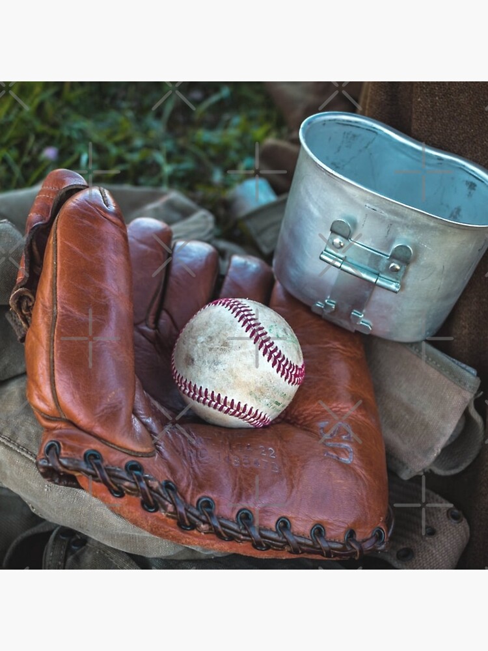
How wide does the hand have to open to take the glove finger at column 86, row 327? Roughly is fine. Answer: Roughly 2 in
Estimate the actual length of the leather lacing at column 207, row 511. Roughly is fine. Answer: Roughly 8 in
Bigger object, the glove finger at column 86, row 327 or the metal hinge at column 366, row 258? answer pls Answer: The glove finger
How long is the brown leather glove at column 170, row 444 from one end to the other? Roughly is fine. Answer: Roughly 10 in
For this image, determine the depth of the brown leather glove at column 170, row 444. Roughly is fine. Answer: Roughly 19 in
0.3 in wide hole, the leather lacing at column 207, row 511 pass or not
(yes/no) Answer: No
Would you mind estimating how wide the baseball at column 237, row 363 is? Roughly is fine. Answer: Roughly 3 in
